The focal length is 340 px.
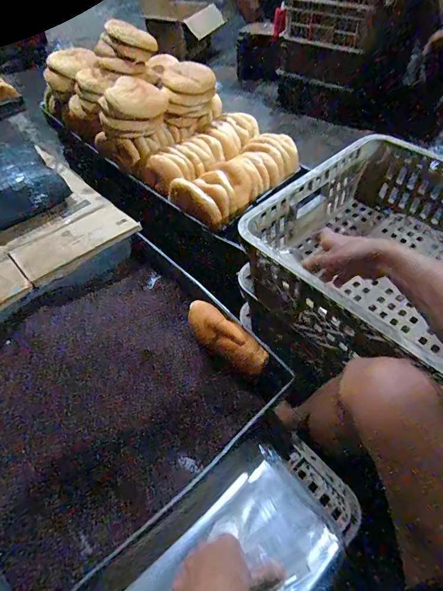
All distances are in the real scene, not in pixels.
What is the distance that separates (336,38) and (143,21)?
48.50 inches

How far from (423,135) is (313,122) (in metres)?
0.475

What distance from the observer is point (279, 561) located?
16.33 inches

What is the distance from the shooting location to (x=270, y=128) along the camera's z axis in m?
1.723

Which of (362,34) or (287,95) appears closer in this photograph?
(362,34)

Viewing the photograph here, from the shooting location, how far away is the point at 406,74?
1282mm

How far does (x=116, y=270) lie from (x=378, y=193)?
0.588 m

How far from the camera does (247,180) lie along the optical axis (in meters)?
0.874

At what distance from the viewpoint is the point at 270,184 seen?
0.925 meters

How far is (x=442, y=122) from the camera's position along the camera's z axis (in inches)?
50.69

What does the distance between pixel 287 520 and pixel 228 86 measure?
2312 mm

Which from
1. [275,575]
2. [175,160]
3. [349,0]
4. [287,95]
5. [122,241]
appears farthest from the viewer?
[287,95]

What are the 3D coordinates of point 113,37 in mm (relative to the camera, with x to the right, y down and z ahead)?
(-287, -686, 914)

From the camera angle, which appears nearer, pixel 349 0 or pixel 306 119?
pixel 349 0

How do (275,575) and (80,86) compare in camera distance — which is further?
(80,86)

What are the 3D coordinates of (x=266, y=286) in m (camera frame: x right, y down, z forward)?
(0.078, -0.016, 0.596)

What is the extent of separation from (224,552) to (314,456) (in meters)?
0.200

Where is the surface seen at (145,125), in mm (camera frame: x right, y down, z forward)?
(-206, -462, 935)

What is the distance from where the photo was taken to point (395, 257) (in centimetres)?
39.3

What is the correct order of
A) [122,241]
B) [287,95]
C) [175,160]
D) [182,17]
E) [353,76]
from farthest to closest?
[182,17]
[287,95]
[353,76]
[175,160]
[122,241]

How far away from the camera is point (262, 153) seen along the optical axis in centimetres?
91.9

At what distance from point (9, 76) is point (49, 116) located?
839 mm

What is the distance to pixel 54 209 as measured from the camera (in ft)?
2.503
